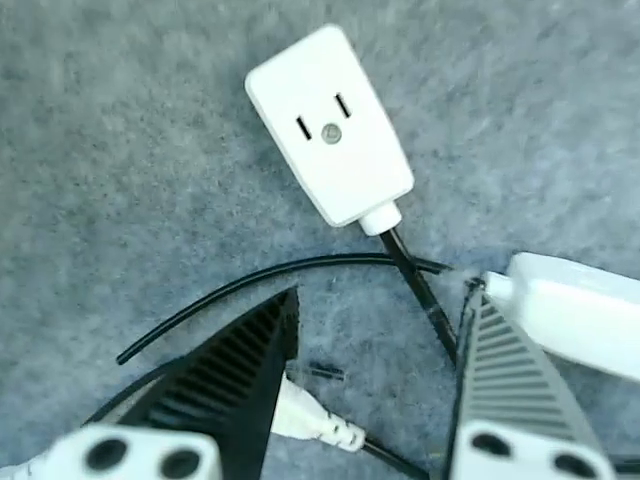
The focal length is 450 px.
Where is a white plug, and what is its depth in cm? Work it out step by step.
Pixel: (312, 94)
Edges: (287, 48), (388, 229)
Size in pixels = √((388 − 287)² + (229 − 48)²) = 207 px
True size ≈ 5.6 cm
Depth = focal length × true size ÷ size in pixels = 450 × 5.6 ÷ 207 = 12.2 cm
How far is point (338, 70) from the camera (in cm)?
11.6
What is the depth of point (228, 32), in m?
0.134
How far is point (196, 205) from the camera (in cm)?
14.6
